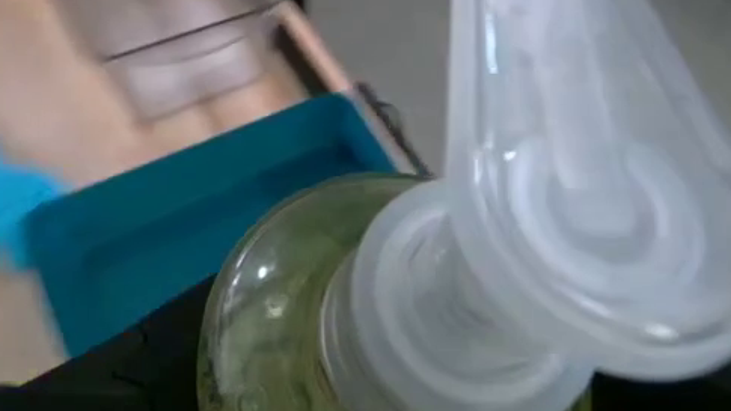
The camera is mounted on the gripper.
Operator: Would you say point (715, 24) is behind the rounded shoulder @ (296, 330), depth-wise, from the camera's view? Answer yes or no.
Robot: Yes.
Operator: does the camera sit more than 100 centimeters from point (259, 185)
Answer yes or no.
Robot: No.
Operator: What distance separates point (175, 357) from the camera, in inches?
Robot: It's roughly 2.6 inches from the lens.
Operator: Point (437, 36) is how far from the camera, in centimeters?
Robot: The camera is 171.9 centimeters from point (437, 36).
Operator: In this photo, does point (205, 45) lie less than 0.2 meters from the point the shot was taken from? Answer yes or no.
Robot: No.
